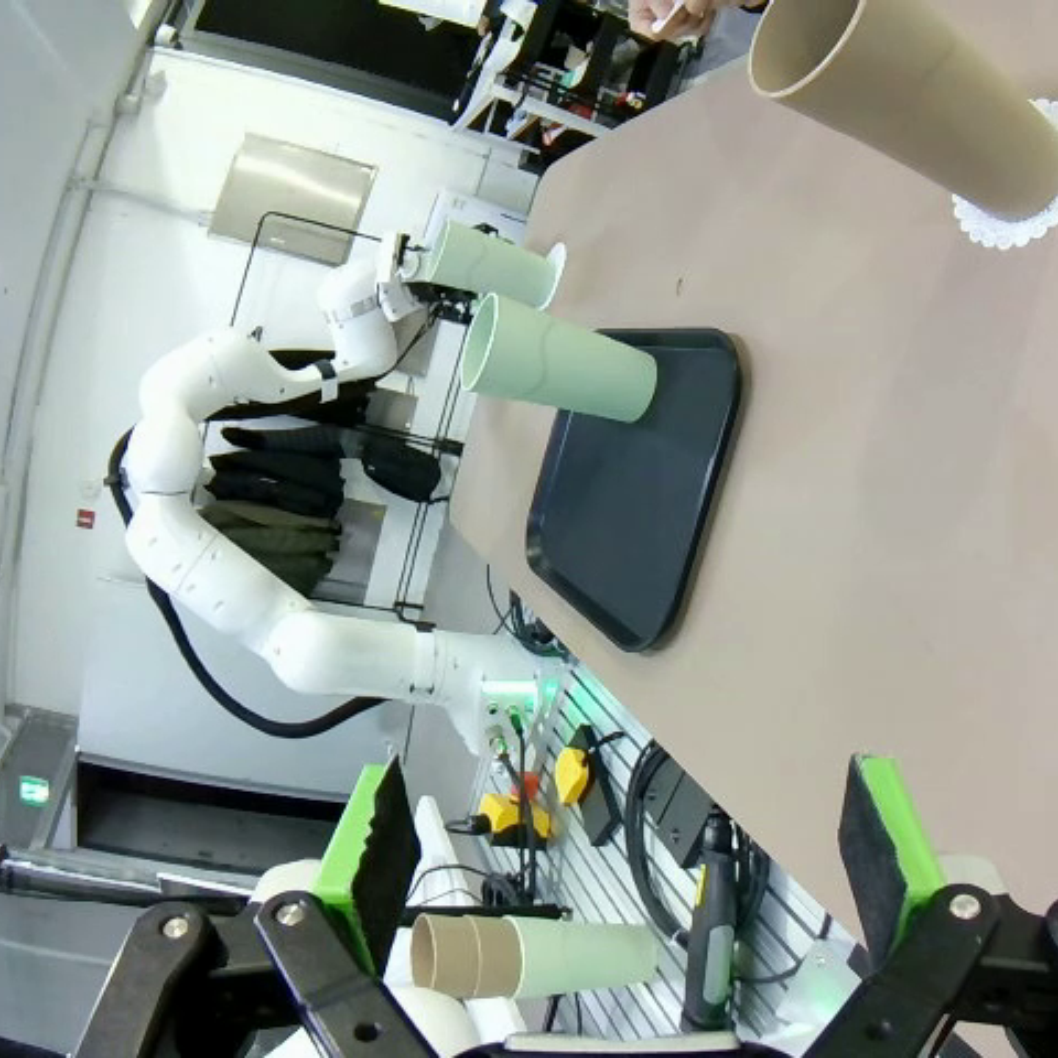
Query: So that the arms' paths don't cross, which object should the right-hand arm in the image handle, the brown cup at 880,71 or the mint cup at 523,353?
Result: the brown cup
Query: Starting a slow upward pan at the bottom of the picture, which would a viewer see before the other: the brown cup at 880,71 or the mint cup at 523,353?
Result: the mint cup
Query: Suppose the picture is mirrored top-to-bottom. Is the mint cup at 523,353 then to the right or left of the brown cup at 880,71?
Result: left
